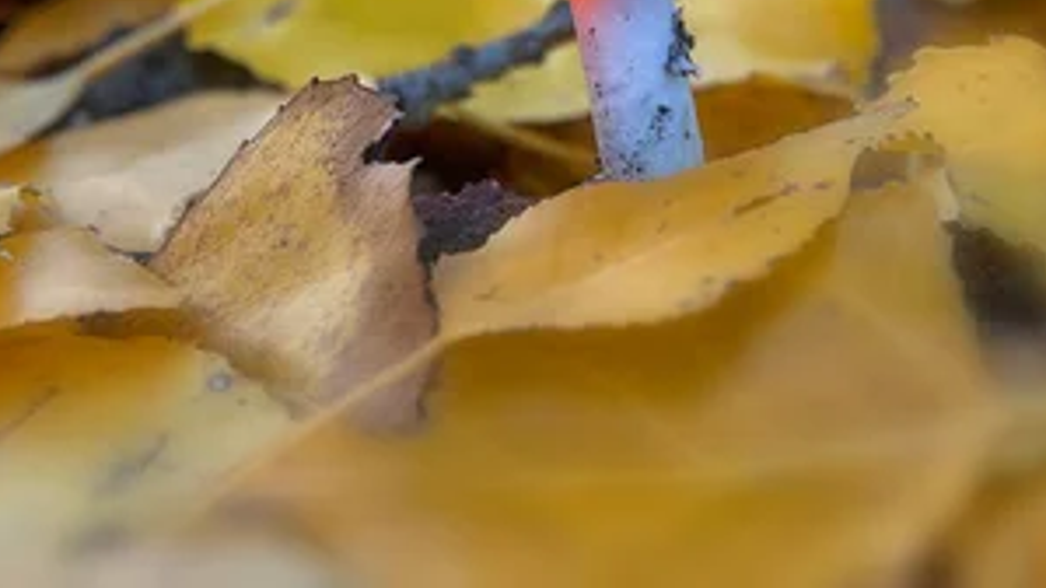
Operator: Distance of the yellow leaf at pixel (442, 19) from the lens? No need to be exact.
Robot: 49 centimetres.
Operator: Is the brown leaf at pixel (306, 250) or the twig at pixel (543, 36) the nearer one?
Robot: The brown leaf.
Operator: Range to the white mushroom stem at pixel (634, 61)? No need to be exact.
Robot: 41 centimetres.
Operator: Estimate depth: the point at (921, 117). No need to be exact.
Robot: 38 centimetres.
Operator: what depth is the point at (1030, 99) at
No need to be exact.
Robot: 39 centimetres.
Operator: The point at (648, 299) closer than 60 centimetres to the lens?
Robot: Yes.
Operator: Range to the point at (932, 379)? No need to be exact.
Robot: 35 centimetres.
